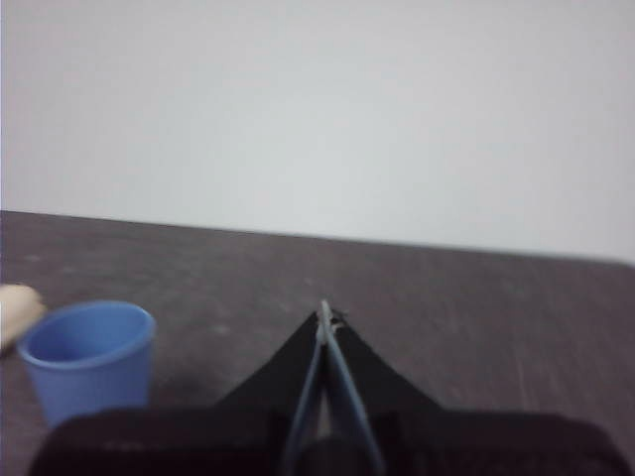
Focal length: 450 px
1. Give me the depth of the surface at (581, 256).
Approximately 767 millimeters.
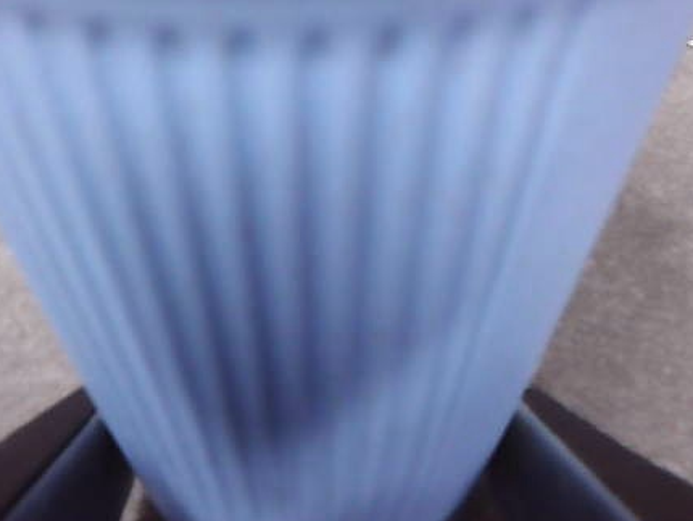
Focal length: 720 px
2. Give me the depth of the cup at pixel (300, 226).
Approximately 55 millimeters.
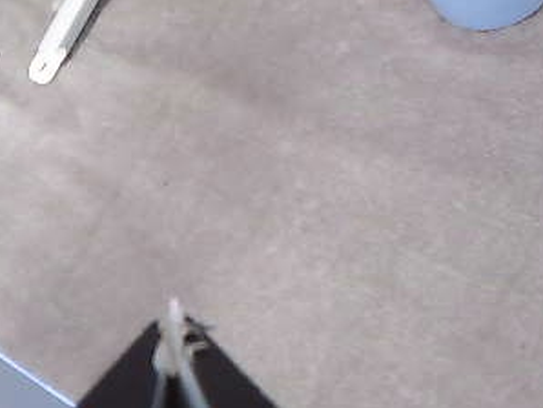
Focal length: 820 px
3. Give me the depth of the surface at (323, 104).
Approximately 406 millimeters.
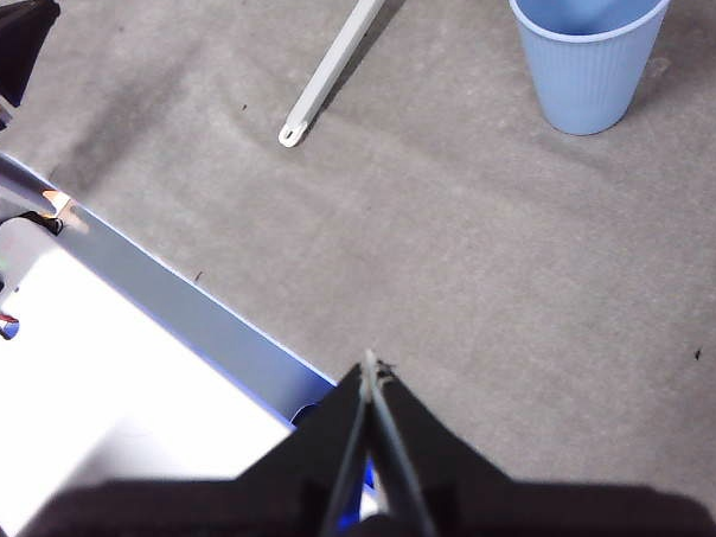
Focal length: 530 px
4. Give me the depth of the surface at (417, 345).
Approximately 350 millimeters.
